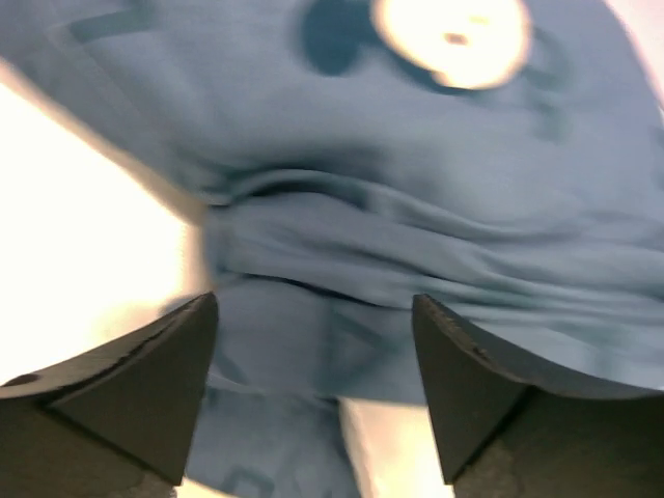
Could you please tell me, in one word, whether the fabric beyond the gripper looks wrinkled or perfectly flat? Wrinkled
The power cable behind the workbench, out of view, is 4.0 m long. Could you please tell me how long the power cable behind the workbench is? The power cable behind the workbench is 4.0 m long.
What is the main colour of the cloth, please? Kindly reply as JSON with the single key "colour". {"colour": "blue-grey"}
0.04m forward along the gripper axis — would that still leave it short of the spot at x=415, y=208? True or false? true
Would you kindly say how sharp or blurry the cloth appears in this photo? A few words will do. Quite blurry and out of focus
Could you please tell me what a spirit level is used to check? Whether a surface is level or plumb
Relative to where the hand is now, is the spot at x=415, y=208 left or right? right
